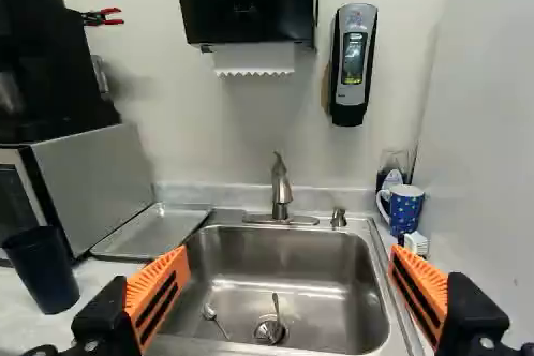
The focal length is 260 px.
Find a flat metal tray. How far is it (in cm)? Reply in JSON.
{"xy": [153, 232], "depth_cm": 81.2}
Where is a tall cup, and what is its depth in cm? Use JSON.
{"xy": [41, 270], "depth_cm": 48.1}
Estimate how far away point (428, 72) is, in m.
0.736
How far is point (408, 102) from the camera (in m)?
0.778
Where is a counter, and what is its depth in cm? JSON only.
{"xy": [99, 278], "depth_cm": 61.9}
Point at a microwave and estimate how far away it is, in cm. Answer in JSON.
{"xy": [93, 189], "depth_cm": 69.1}
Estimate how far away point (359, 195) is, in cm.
89.2
